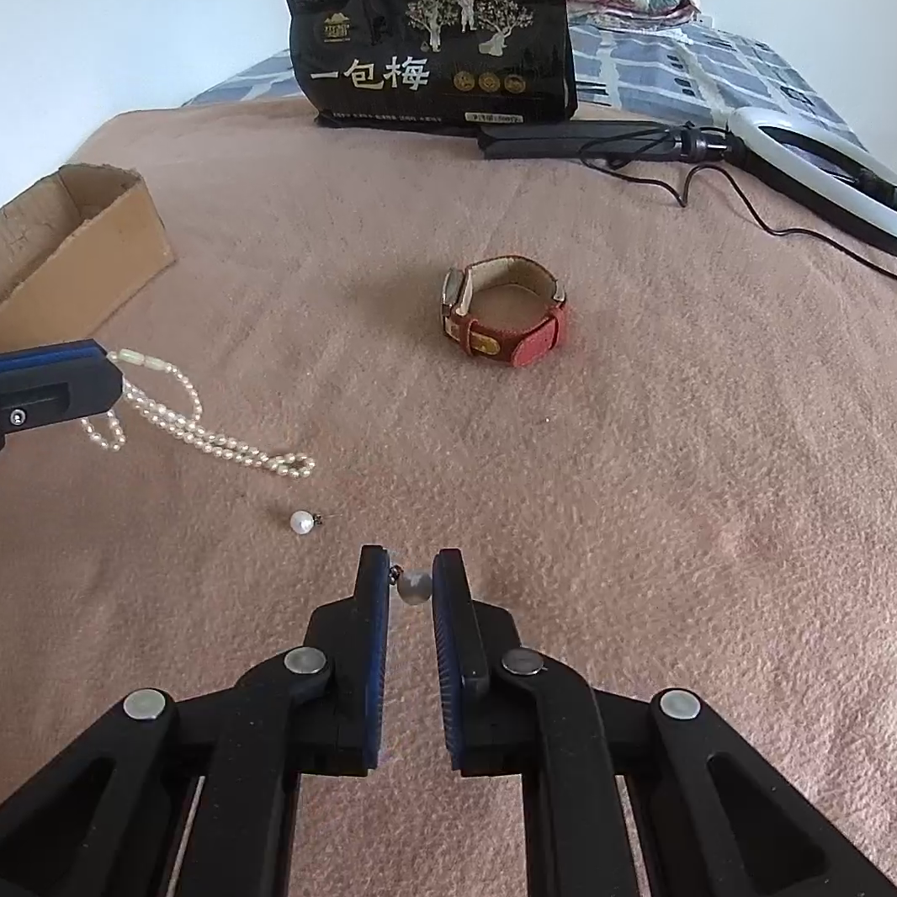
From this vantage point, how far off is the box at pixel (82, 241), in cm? about 23.6 centimetres
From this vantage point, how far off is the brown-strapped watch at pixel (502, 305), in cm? about 24.2 centimetres
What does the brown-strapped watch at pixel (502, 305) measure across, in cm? about 5.4 centimetres
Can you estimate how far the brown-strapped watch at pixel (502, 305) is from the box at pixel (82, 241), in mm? about 232 millimetres
